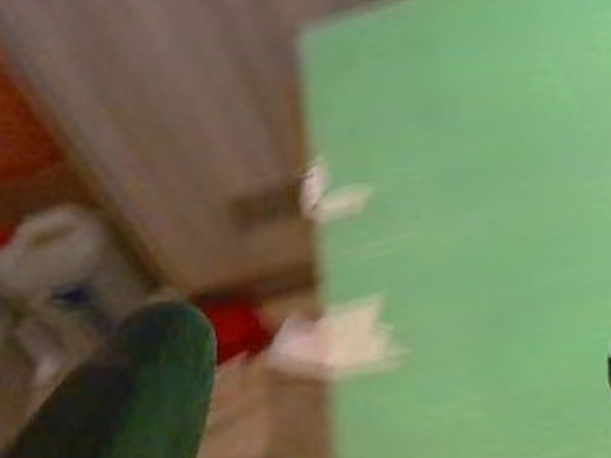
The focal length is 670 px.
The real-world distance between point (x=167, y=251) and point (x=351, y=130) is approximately 540 mm.
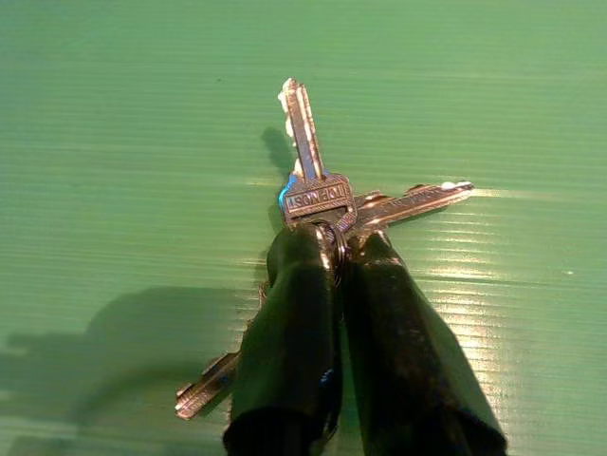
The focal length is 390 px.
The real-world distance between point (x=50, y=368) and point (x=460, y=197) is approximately 125 mm.
